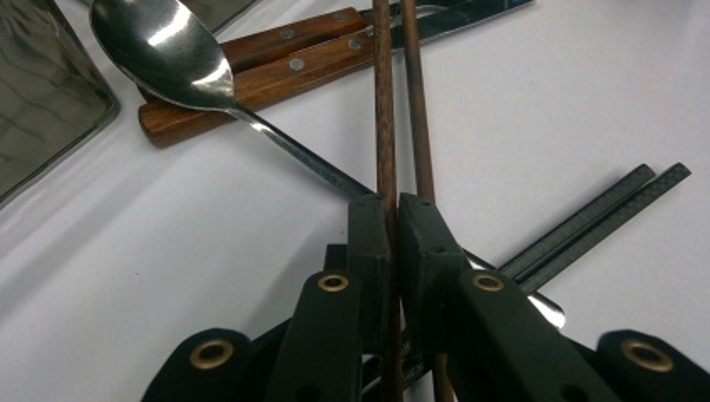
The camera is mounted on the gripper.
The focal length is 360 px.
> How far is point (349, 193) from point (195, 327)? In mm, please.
64 mm
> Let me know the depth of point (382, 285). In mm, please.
75 mm
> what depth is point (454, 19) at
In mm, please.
176 mm
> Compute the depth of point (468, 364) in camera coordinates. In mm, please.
63 mm
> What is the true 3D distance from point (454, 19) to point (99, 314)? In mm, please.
186 mm
